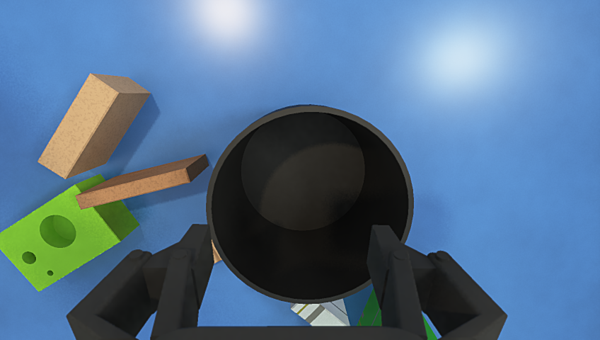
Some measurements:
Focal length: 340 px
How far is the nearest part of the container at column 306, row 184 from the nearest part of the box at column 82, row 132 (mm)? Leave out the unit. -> 73
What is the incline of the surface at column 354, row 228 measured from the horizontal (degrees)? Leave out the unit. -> 87
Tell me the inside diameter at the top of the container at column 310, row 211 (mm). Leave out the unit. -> 102
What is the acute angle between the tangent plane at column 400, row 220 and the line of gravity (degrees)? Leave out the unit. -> 0
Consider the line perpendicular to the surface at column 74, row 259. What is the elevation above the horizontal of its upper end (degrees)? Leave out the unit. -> 90
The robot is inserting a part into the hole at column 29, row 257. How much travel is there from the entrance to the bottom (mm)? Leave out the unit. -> 9
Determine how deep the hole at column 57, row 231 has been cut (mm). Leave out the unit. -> 14
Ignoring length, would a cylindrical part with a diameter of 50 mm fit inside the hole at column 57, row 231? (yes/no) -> no
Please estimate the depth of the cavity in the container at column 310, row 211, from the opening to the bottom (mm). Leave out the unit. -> 89
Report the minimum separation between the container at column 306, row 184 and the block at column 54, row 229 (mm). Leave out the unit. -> 84
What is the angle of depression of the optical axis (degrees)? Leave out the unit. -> 77
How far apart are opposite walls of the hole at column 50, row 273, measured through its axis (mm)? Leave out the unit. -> 4
